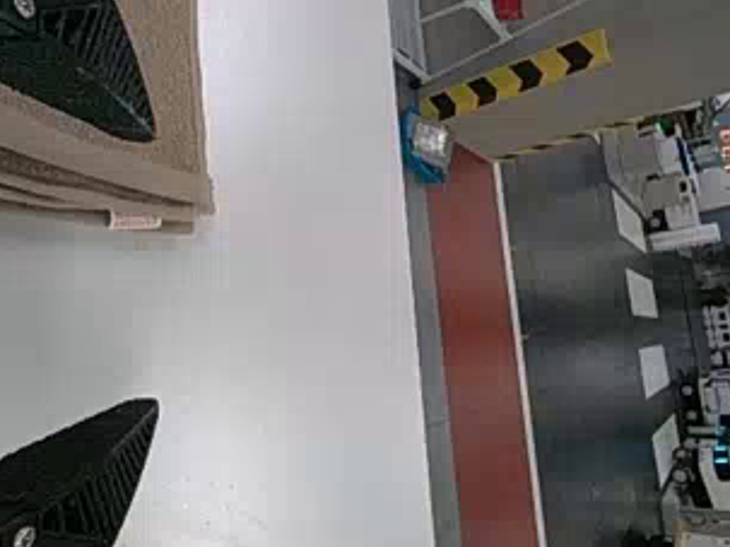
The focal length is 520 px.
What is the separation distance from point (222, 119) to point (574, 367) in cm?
398.5

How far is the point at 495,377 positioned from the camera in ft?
9.093

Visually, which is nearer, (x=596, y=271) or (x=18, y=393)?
(x=18, y=393)

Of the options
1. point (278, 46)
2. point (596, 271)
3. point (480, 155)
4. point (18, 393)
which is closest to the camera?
point (18, 393)

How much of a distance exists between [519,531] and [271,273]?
287.6 centimetres

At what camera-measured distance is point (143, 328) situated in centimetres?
27.5

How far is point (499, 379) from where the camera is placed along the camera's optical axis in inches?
111.06

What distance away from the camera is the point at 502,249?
3118mm

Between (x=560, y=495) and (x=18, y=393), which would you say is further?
(x=560, y=495)

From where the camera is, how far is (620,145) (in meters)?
6.312

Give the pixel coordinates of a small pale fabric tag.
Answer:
[133, 220]

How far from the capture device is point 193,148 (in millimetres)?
313

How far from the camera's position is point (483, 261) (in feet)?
9.393

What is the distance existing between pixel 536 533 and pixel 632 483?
235.6cm

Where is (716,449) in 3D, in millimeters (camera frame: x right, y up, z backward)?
(4112, -2057, -6104)

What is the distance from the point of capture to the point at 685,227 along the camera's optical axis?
7994mm

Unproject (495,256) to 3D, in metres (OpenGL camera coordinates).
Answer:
(0.745, 0.097, -3.001)

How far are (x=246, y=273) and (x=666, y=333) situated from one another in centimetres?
868.5
